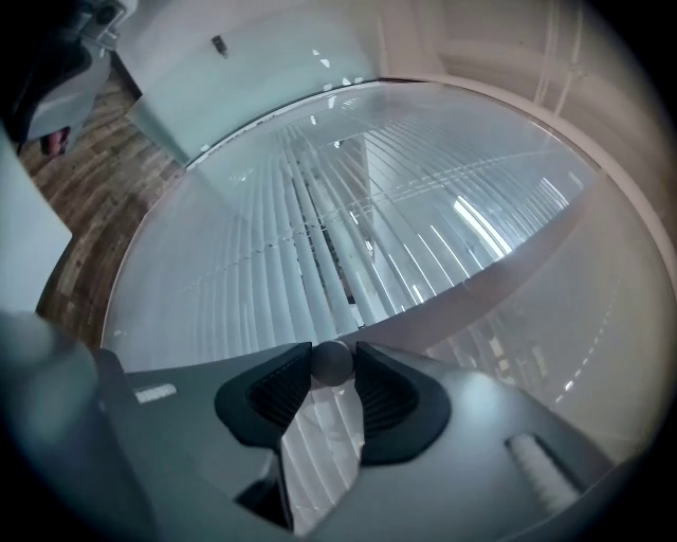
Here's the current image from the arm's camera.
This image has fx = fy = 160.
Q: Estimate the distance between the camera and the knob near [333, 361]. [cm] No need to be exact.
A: 10 centimeters.
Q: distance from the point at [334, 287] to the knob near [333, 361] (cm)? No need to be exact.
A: 7 centimeters.
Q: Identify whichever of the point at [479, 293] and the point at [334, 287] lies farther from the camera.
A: The point at [334, 287].
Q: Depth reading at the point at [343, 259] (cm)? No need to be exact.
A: 16 centimeters.
